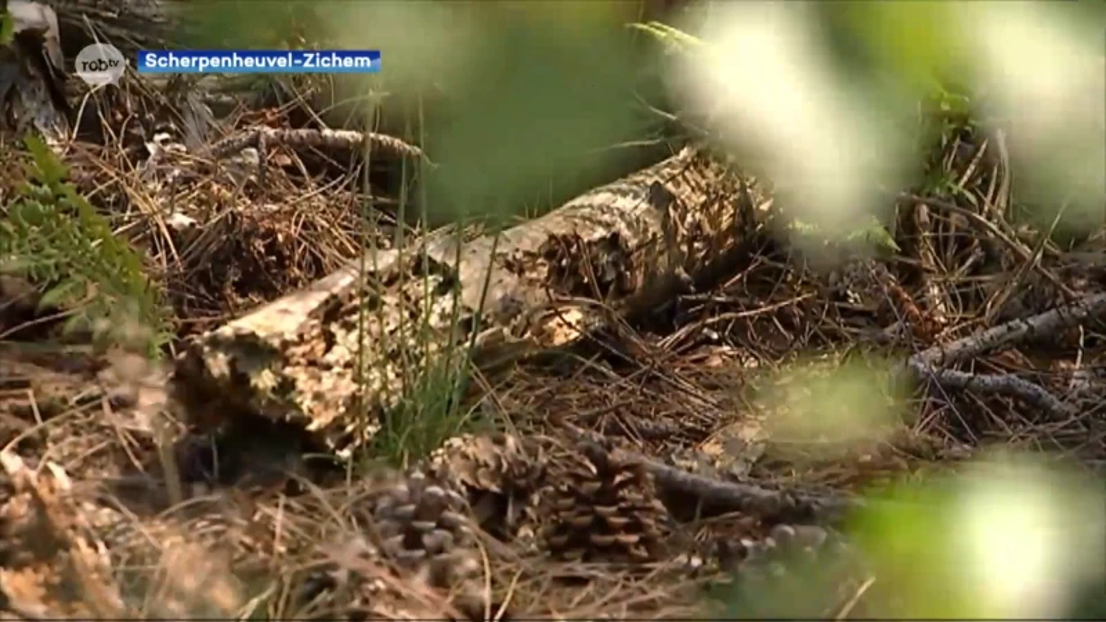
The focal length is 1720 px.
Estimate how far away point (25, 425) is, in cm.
87.8
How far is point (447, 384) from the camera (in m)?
0.867
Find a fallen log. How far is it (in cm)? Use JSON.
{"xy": [470, 302], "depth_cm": 96.1}
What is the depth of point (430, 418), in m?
0.860
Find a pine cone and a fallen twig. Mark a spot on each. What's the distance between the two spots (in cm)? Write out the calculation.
Pine cone: at (606, 512), depth ≈ 82.7 cm
Fallen twig: at (315, 141), depth ≈ 123.4 cm
Difference across the image ≈ 29.4 cm
Depth difference = 123.4 - 82.7 = 40.7 cm
Straight-line distance = √(difference across the image² + depth difference²) = √(29.4² + 40.7²) = 50.2 cm
